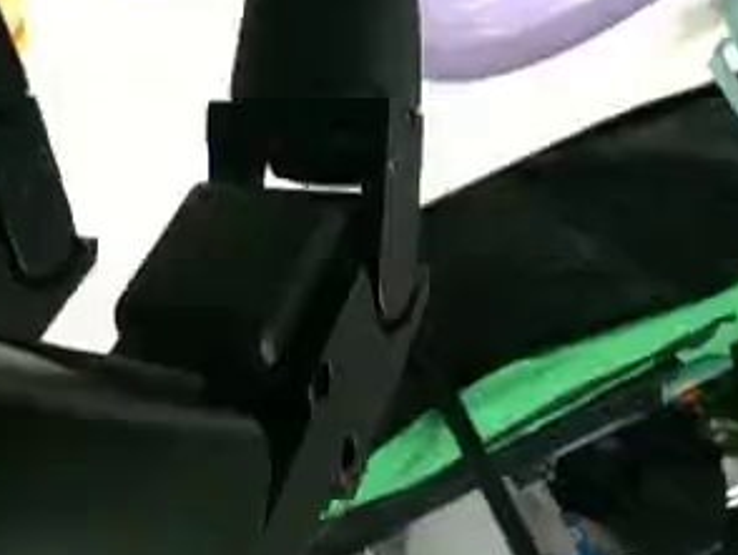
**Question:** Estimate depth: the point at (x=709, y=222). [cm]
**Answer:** 107.8 centimeters

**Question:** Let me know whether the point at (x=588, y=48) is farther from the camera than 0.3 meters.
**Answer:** yes

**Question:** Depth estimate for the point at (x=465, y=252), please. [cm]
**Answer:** 101.9 centimeters

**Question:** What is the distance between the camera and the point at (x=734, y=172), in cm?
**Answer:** 110.1 centimeters

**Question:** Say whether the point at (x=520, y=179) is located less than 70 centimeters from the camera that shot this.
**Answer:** no

